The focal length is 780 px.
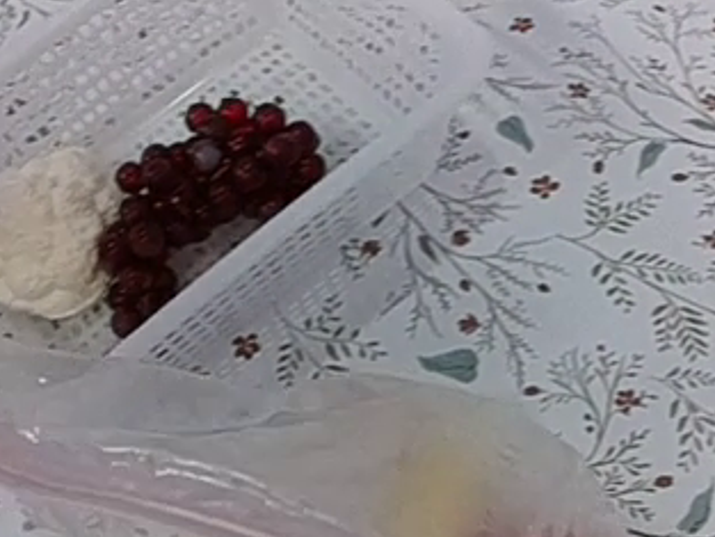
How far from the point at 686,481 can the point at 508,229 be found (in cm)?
17.7

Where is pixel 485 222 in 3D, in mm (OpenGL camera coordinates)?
(75, 27, -454)

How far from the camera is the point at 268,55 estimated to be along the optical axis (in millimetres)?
556

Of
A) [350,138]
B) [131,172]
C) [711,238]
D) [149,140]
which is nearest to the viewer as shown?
[711,238]

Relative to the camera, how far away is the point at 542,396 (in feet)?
1.30

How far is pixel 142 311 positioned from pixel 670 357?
29.9 centimetres

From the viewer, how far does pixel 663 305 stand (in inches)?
15.92

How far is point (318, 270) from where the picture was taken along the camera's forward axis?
0.46 m

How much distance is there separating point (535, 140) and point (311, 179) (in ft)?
0.47

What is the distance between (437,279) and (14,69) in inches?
12.19

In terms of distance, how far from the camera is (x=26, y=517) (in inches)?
16.96

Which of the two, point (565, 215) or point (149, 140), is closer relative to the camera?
point (565, 215)

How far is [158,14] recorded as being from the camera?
51.7 cm

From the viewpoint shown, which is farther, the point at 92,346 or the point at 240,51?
the point at 240,51

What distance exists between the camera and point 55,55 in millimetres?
488

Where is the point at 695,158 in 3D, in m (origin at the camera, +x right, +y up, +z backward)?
(0.206, 0.070, -0.444)

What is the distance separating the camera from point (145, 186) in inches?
17.68

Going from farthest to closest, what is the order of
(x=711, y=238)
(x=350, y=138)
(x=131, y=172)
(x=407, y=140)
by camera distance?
(x=350, y=138) → (x=131, y=172) → (x=711, y=238) → (x=407, y=140)

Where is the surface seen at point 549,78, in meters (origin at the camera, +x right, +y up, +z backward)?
(0.125, 0.128, -0.498)

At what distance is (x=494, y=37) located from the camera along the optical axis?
0.53m

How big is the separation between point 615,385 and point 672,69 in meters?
0.23

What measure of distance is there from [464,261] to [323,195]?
0.391 ft

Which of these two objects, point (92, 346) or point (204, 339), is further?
point (92, 346)
